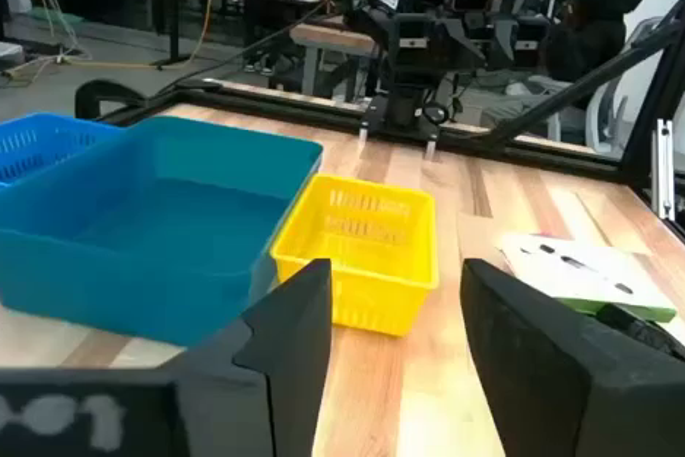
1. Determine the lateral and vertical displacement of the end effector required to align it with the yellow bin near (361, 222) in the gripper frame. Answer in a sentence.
You'd move 7 millimetres left and 117 millimetres down.
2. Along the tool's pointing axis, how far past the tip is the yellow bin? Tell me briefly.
Roughly 311 millimetres.
